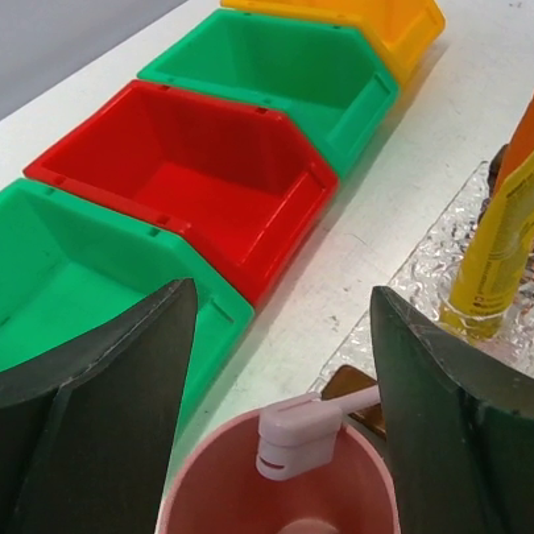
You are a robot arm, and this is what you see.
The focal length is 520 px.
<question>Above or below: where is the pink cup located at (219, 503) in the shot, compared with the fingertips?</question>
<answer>In the shot, the pink cup located at (219, 503) is below the fingertips.</answer>
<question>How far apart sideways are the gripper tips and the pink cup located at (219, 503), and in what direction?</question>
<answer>For the pink cup located at (219, 503): 0.025 m to the left.</answer>
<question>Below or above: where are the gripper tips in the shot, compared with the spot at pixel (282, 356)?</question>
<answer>In the shot, the gripper tips are above the spot at pixel (282, 356).</answer>
